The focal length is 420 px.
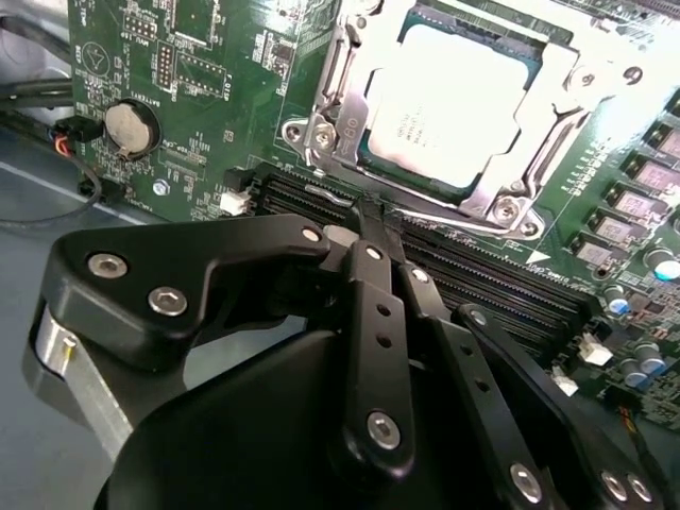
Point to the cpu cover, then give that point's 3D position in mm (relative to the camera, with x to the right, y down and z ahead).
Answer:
(340, 106), at (1, -50, 144)

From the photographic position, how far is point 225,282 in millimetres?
90

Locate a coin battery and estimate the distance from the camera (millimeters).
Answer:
(133,128), 168 millimeters

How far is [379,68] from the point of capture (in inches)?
5.24

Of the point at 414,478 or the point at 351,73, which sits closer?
the point at 414,478

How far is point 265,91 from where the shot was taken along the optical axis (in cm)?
15.3

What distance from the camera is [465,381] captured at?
0.081m

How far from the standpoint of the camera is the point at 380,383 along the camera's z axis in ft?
0.232

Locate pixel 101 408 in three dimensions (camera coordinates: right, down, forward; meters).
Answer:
(-0.037, 0.025, 0.066)

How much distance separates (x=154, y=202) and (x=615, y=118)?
183 mm

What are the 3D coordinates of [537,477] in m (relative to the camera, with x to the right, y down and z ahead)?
(0.032, 0.036, 0.066)

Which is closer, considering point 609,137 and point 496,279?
point 609,137

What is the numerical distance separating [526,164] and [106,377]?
0.131 m

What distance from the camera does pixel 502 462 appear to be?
0.065 metres

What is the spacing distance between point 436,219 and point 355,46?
2.66 inches

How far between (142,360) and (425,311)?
0.218 feet

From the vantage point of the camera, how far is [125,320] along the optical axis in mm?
65

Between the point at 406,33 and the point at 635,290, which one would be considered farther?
the point at 635,290

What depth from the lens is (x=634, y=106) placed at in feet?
0.414
